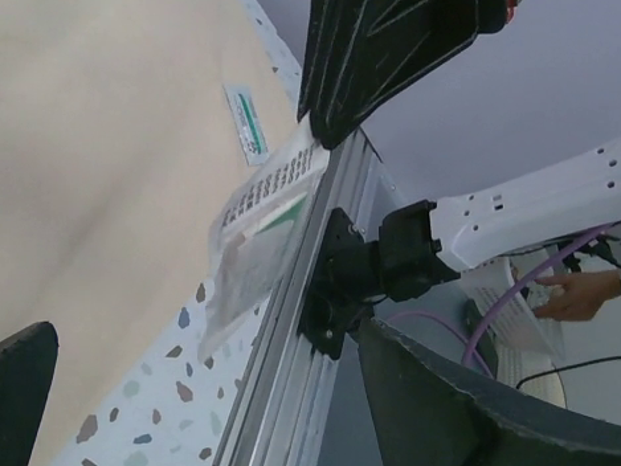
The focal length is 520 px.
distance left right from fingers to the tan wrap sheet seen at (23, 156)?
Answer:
0.137 metres left.
